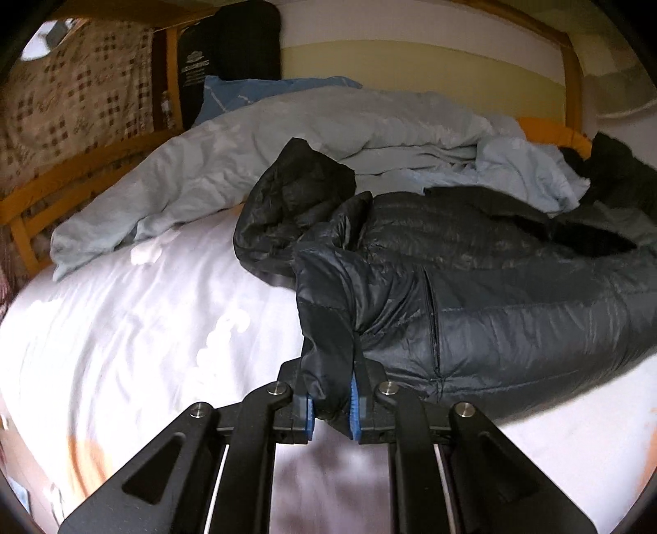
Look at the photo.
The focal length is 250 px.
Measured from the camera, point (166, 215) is 44.5 centimeters away.
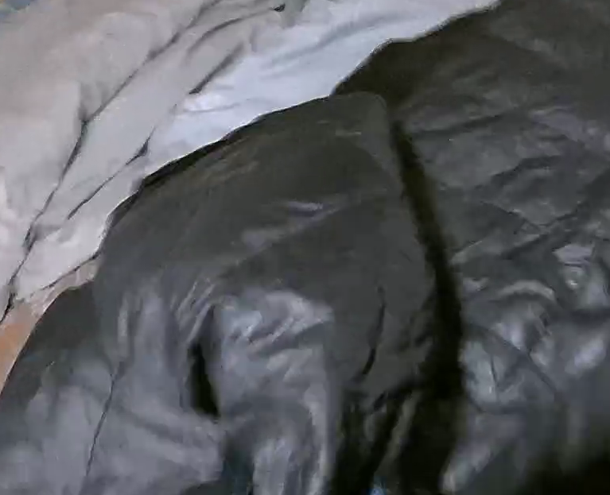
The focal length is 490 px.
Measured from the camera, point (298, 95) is 41.1 centimeters away.
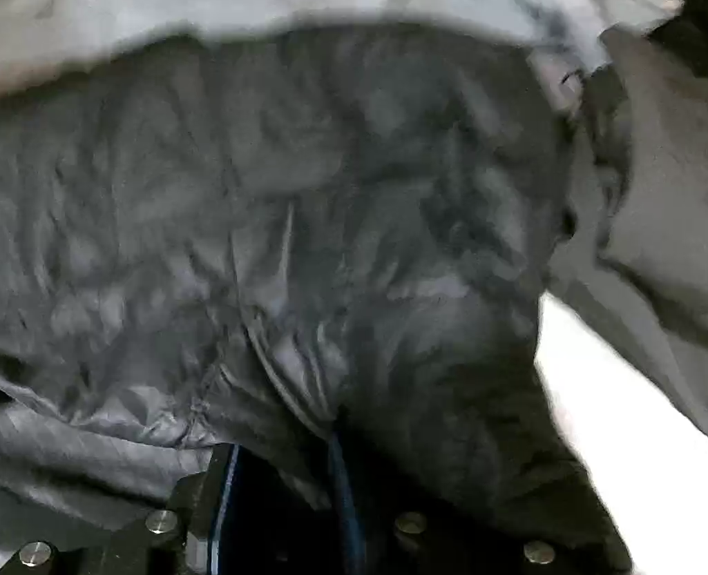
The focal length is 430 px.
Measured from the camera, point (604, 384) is 18.1 centimeters away.
